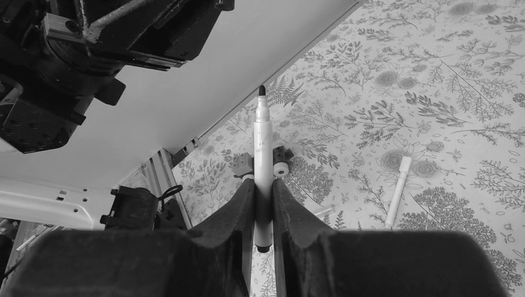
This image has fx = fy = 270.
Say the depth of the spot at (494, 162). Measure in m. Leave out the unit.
0.331

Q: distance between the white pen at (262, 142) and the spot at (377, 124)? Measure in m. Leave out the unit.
0.373

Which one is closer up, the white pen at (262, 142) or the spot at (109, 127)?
white pen at (262, 142)

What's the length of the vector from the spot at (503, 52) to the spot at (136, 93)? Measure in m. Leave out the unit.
0.716

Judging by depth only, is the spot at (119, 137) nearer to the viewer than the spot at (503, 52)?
no

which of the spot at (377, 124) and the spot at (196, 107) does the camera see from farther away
spot at (196, 107)

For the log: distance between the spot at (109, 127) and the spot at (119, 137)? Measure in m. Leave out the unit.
0.036

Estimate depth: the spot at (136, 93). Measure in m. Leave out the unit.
0.640

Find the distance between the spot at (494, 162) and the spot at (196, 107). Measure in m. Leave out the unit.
0.634

